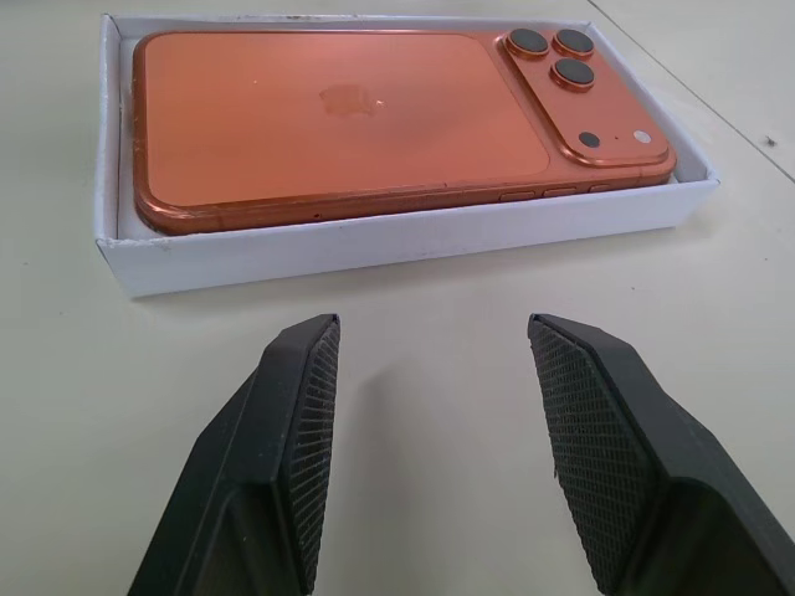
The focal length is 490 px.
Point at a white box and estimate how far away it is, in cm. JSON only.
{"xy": [150, 261], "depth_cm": 11.3}
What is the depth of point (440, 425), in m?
0.114
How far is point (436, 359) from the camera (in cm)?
12.6
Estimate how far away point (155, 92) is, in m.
0.136
